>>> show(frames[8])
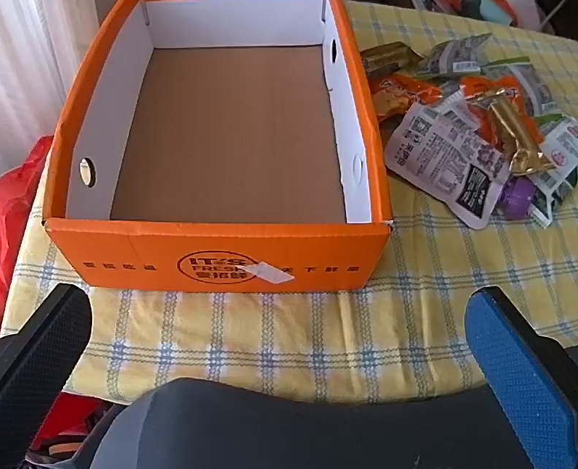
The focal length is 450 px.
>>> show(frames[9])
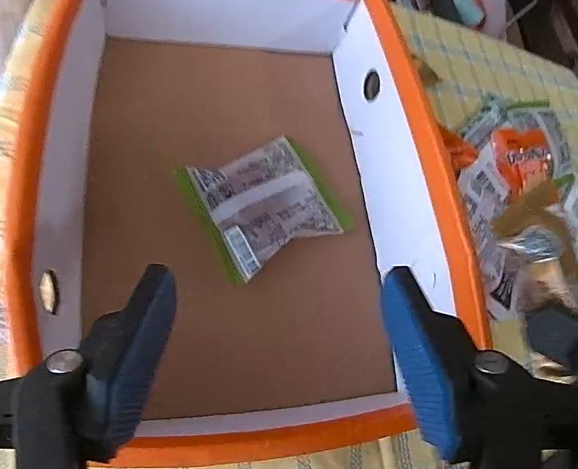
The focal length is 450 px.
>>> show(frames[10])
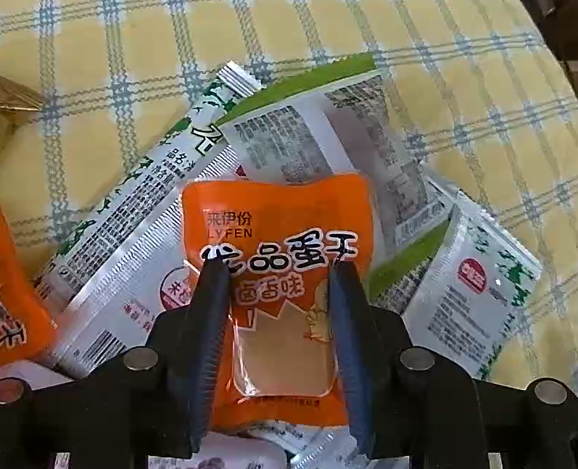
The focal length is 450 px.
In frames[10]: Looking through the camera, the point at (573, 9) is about 35 cm away.
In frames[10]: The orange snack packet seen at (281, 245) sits 13 cm from the camera.
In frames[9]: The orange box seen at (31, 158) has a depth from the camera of 15 cm.
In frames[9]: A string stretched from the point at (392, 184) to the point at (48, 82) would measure 18 cm.
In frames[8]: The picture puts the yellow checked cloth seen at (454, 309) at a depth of 28 cm.
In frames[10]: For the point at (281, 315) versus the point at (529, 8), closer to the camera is the point at (281, 315).
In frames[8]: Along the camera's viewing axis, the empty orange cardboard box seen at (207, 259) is 23 cm out.
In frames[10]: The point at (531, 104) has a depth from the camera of 22 cm.
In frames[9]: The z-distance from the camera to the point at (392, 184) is 24 cm.
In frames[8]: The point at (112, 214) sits 30 cm from the camera.
